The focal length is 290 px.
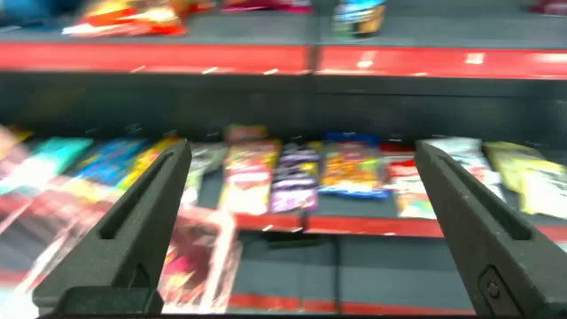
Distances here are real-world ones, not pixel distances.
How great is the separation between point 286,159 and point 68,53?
53.1 cm

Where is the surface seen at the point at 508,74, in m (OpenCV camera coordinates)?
(0.327, -0.134, 0.418)

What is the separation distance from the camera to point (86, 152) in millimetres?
855

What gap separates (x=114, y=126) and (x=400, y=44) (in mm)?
860

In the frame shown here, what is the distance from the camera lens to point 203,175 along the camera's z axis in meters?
0.793

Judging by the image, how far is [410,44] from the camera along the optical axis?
0.414 m

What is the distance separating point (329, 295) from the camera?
95.6 cm

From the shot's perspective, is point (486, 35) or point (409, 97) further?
point (409, 97)

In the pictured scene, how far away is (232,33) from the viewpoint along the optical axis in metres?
0.465

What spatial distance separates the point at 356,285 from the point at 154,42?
0.917 metres

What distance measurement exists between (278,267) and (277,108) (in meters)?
0.552

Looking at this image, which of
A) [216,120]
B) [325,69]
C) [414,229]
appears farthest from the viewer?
[216,120]

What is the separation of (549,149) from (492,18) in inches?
24.44

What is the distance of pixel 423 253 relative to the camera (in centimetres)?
105.7

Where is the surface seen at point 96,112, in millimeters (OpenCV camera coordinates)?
(-576, -163, 870)

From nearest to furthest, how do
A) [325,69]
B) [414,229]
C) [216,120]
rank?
[325,69] < [414,229] < [216,120]

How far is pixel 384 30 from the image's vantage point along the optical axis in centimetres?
46.2

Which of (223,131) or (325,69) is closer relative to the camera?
(325,69)

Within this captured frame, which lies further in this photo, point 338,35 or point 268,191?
point 268,191

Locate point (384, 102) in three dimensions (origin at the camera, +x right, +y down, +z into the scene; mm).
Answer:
(280, -179, 804)

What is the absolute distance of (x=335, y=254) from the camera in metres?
1.047

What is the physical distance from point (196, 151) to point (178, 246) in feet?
1.698

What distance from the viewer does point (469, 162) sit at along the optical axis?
753 millimetres
